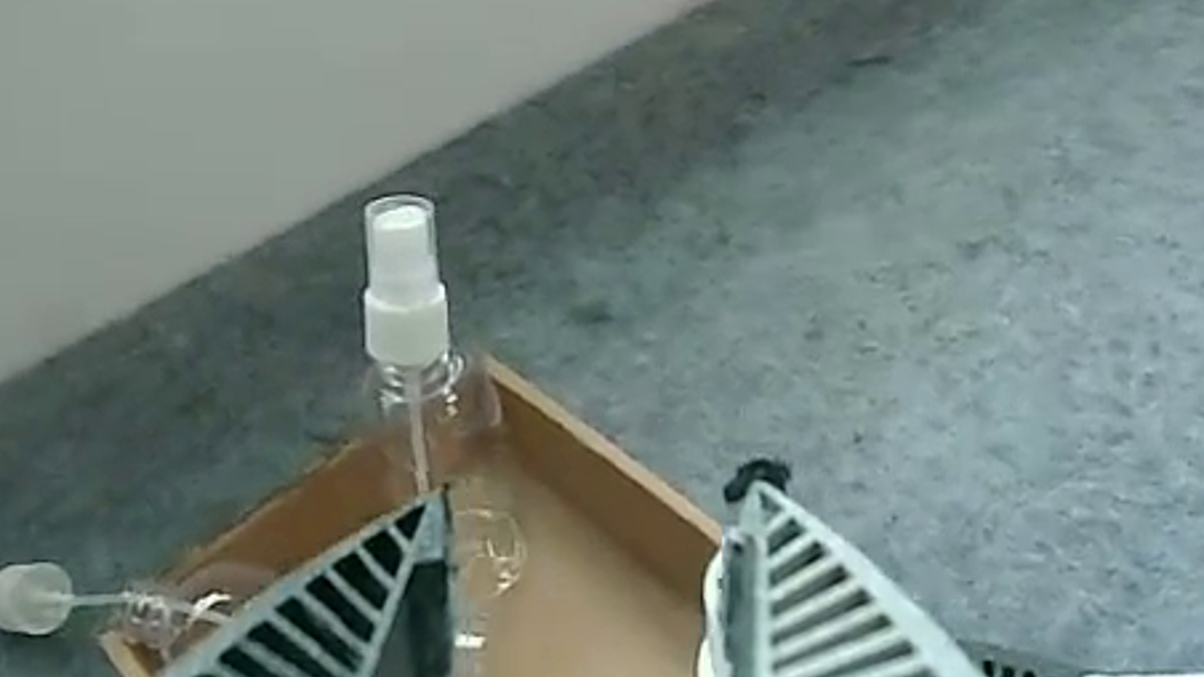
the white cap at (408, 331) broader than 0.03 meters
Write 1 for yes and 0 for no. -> 0
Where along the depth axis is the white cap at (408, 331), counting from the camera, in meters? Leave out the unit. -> 0.318
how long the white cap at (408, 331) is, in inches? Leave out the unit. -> 1.8
